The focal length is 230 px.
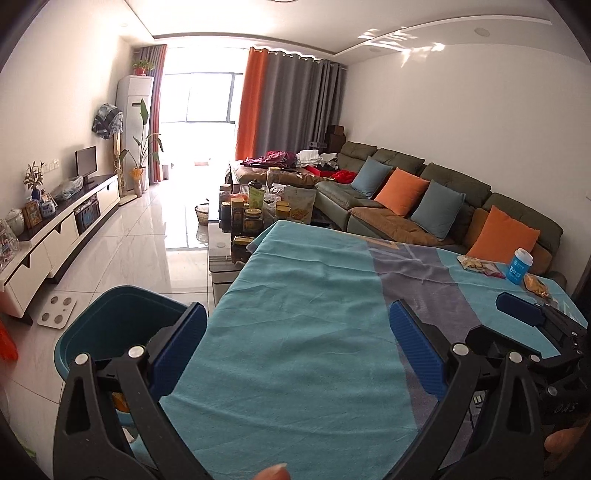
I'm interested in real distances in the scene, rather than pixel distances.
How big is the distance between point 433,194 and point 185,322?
183.7 cm

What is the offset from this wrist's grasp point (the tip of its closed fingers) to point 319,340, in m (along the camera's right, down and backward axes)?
(0.021, 0.066, -0.076)

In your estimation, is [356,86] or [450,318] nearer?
[450,318]

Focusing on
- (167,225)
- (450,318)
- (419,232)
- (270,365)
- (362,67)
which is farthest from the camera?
(362,67)

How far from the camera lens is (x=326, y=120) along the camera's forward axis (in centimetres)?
359.9

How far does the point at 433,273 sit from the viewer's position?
0.35m

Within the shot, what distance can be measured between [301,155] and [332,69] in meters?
1.92

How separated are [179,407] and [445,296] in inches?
14.52

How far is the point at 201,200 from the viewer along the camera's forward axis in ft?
8.52

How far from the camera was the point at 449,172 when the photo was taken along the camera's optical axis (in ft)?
5.33

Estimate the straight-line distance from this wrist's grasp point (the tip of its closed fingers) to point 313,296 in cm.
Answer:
14.2

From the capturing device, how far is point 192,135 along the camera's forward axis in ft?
11.28

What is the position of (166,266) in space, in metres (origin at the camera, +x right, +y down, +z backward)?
(-0.942, 0.200, -1.415)

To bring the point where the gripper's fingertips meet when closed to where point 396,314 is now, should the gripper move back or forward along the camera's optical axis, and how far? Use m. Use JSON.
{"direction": "back", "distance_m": 0.032}

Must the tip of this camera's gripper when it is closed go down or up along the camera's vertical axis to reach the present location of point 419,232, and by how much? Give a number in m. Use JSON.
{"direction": "up", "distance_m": 0.071}

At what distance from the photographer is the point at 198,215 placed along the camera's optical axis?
200.2 cm

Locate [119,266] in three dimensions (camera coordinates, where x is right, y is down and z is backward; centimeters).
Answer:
(-131.7, 21.0, -128.1)

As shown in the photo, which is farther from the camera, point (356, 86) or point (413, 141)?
point (356, 86)

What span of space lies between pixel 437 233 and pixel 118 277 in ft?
7.47

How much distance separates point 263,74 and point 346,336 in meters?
3.87

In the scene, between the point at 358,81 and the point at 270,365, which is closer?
the point at 270,365

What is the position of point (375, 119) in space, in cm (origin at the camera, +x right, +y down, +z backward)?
(108.9, -166.8, -277.1)

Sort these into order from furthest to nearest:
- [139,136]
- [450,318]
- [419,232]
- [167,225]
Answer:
[139,136] > [167,225] > [419,232] > [450,318]

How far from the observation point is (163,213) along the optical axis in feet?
7.11

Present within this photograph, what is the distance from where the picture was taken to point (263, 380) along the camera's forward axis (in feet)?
0.52

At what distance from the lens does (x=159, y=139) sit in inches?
107.41

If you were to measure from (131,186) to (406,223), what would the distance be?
3.37 meters
